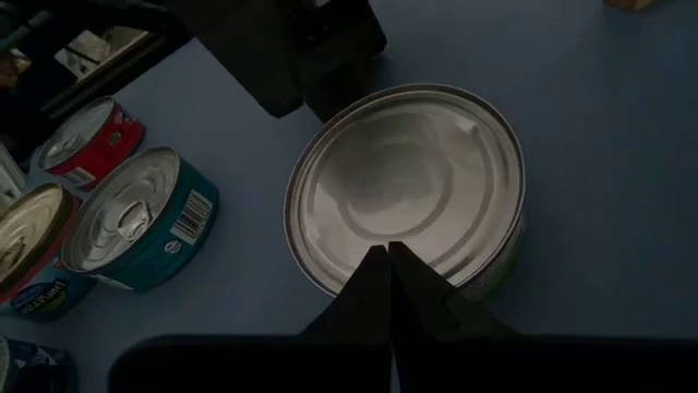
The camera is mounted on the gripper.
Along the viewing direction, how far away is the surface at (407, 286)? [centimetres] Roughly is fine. Its depth is about 8 centimetres.
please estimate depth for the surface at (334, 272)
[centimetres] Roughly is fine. Maybe 11 centimetres.
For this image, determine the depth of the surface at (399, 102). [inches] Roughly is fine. Roughly 5 inches from the viewpoint.
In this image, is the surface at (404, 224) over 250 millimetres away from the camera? no
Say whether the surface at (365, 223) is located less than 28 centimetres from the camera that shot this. yes
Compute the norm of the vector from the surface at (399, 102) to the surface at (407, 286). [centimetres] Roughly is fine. Around 8 centimetres, point to point.
